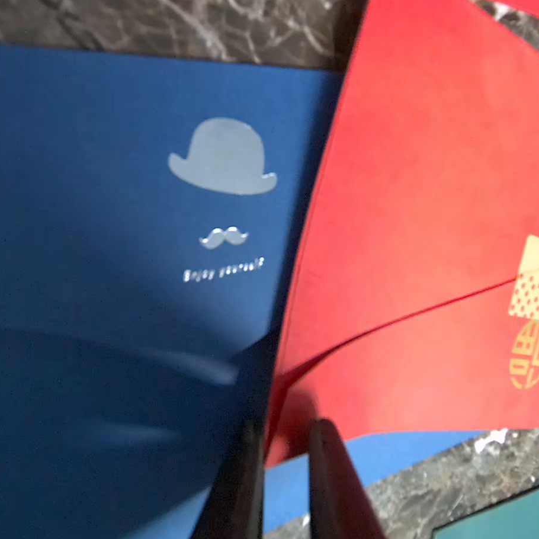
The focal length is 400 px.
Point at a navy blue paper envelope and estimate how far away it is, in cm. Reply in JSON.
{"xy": [43, 190], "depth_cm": 6.9}
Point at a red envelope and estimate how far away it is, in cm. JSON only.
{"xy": [477, 156], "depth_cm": 11.4}
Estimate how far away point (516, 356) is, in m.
0.139
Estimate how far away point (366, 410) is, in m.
0.109
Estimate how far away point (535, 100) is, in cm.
12.1
